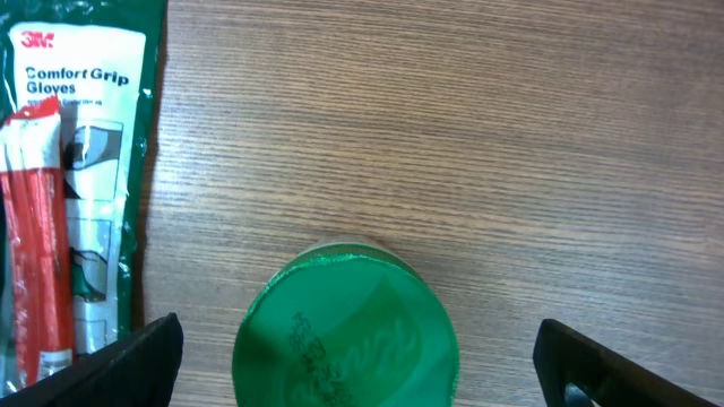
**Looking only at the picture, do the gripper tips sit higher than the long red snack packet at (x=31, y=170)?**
No.

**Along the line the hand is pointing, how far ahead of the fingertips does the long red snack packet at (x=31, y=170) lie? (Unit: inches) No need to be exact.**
About 3 inches, forward only.

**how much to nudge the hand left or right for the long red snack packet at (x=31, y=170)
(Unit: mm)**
149 millimeters left, more or less.

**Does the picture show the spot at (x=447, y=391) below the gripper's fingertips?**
Yes.

